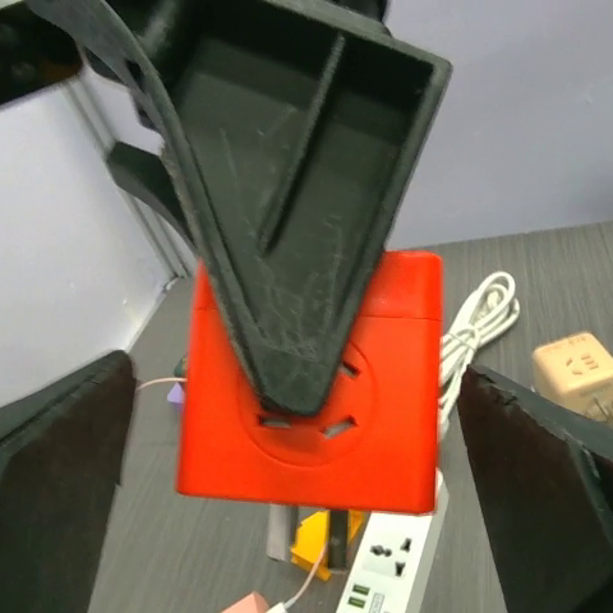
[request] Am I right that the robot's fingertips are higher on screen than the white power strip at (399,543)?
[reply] yes
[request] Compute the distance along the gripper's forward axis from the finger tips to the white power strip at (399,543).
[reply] about 51mm
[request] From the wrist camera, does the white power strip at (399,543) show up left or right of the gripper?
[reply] right
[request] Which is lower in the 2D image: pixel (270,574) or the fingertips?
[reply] pixel (270,574)
